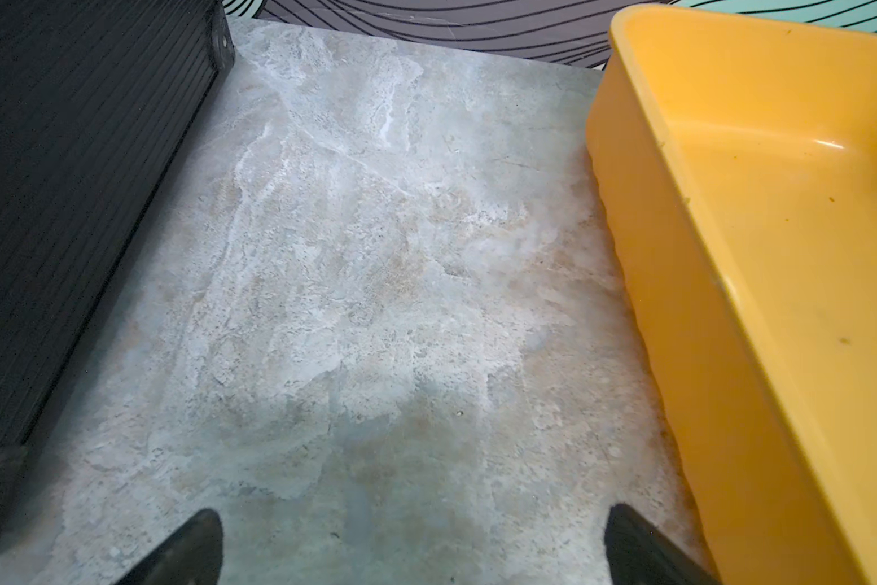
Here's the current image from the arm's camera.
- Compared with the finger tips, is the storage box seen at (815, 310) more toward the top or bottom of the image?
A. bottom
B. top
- B
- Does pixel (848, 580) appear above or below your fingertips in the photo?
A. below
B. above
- A
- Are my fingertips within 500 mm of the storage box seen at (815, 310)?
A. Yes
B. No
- A
